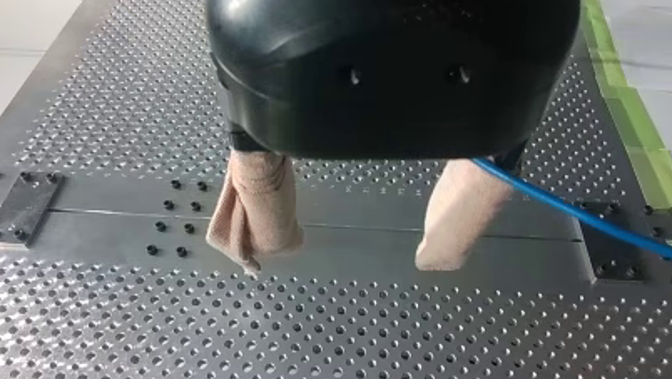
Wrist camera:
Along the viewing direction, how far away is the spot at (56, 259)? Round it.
The depth is 51 cm.
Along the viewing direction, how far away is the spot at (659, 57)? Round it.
The depth is 75 cm.
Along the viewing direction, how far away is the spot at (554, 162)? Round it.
The depth is 61 cm.
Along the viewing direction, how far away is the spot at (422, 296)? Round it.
The depth is 49 cm.
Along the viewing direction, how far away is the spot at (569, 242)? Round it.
The depth is 53 cm.
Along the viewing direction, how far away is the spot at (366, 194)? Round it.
The depth is 57 cm.
